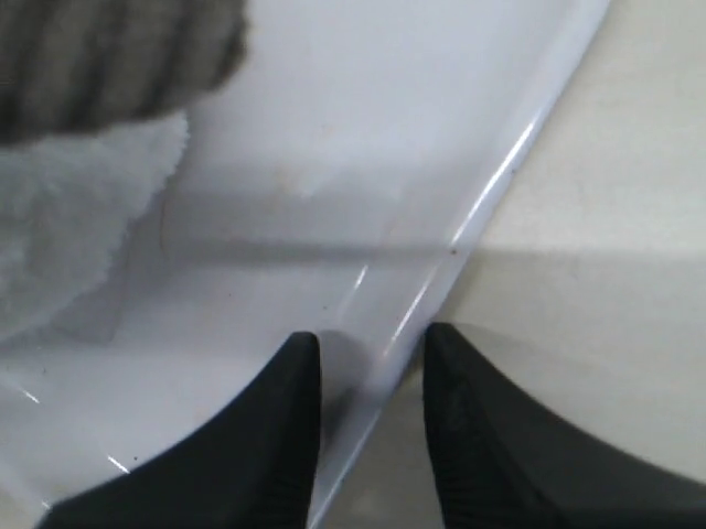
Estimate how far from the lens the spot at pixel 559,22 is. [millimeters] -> It's 118 millimeters away.
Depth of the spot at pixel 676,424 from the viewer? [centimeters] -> 11.0 centimeters or so.
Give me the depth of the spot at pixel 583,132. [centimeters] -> Around 11.6 centimeters.
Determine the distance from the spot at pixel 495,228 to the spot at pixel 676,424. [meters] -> Estimated: 0.053 meters.
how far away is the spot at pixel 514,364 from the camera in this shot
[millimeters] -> Around 117 millimeters.
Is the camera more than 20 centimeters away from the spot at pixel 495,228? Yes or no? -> no
